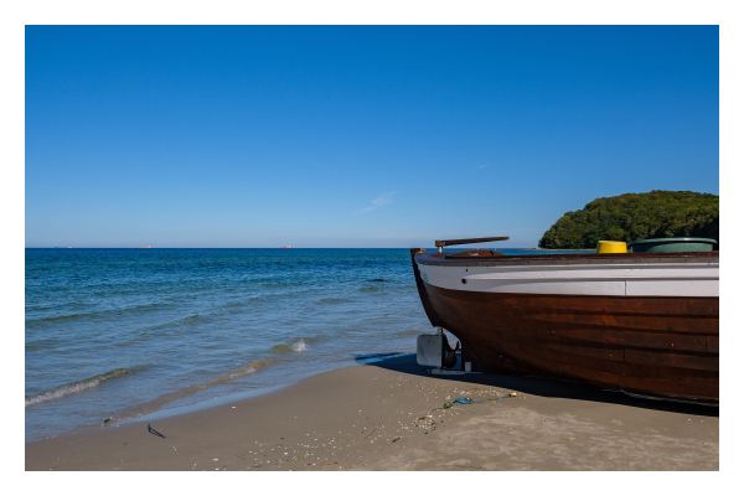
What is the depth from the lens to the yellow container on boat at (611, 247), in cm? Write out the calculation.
Edges: (596, 247), (627, 247)
Physical size across the line of sight ≈ 29.1 cm
Apparent size = 627 − 596 = 31 px
Focal length ≈ 490 px
Distance = focal length × physical size ÷ apparent size = 490 × 29.1 ÷ 31 = 460.0 cm
